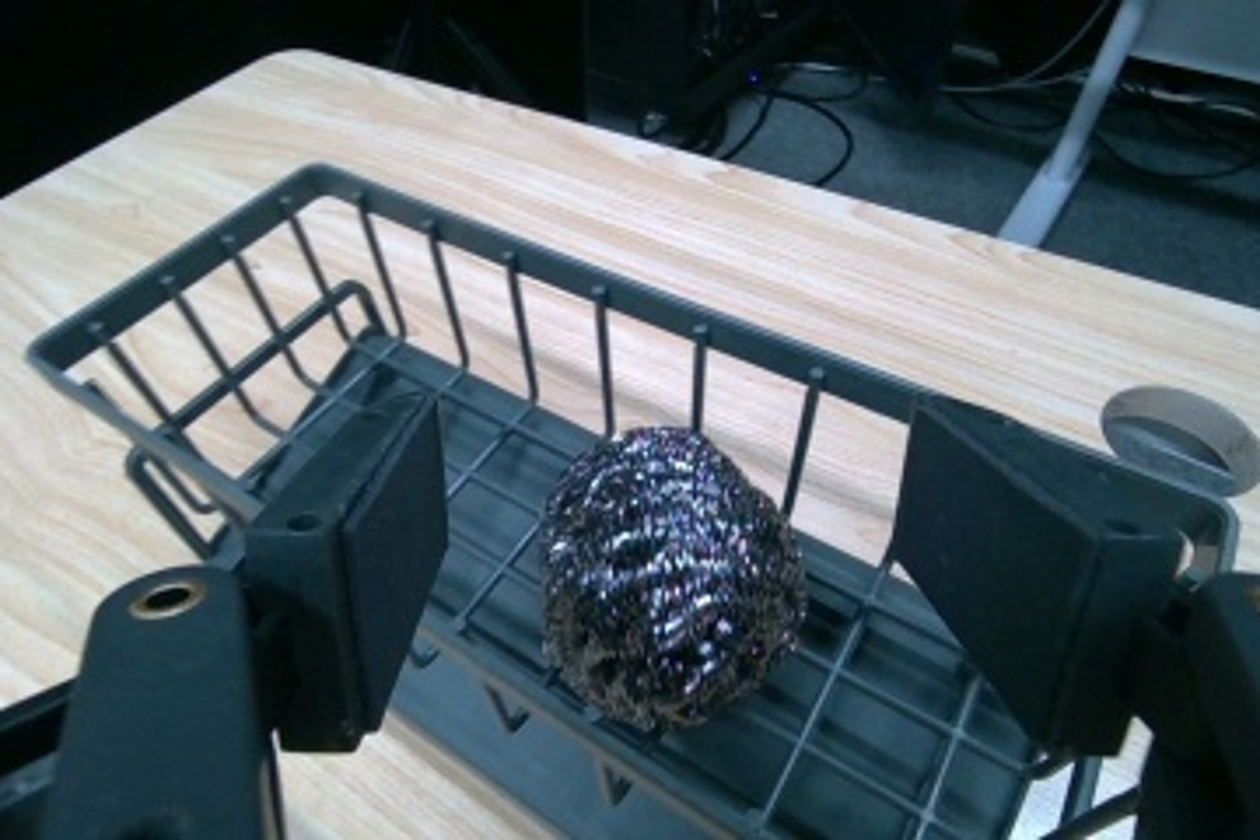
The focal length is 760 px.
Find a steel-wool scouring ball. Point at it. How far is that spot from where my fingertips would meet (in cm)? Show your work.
Where the fingertips would meet: at (671, 463), depth: about 11.2 cm
Steel-wool scouring ball: at (677, 596), depth: about 13.3 cm
Ahead = object depth - fingertip depth = 13.3 - 11.2 = 2.1 cm
Right of the fingertips: about 0.3 cm
Down from the fingertips: about 2.5 cm
Total distance = sqrt(ahead^2 + right^2 + down^2) = sqrt(2.1^2 + 0.3^2 + 2.5^2) = 3.3 cm
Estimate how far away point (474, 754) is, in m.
0.19
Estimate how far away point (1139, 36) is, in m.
1.19
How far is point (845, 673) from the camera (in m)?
0.18
